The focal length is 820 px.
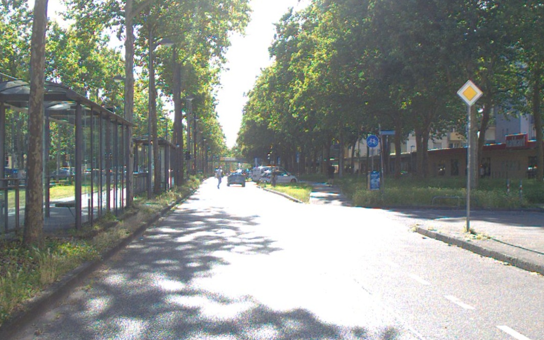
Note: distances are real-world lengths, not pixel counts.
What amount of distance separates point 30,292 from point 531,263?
812 centimetres

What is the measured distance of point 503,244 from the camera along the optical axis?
15623 millimetres

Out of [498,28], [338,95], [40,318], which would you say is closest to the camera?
[40,318]

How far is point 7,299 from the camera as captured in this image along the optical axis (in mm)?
7854

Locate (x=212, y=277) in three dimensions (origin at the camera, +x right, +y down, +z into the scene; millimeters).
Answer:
(-863, 1464, 11725)

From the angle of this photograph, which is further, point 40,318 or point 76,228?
point 76,228

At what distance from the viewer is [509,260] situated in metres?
14.2

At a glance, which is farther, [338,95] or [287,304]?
[338,95]

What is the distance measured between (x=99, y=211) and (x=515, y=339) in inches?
441

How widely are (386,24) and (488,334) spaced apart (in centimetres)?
3542

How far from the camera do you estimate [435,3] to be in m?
39.9

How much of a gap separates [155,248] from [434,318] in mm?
8050

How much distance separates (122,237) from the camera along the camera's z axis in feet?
53.5

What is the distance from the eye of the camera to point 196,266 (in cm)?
1313

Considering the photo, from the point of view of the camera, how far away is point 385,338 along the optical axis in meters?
7.67

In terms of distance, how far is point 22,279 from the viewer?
9096mm

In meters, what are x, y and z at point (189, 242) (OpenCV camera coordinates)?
(-1.73, 1.45, 17.10)

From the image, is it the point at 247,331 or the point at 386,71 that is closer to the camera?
the point at 247,331

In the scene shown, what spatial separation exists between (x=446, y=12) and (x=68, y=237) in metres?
34.3

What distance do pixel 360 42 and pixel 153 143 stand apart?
1684cm

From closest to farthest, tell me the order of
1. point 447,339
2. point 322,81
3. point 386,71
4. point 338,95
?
point 447,339 → point 386,71 → point 322,81 → point 338,95

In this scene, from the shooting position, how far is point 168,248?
15.8m

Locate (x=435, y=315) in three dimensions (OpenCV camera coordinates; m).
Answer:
(1.76, 1.49, 8.94)
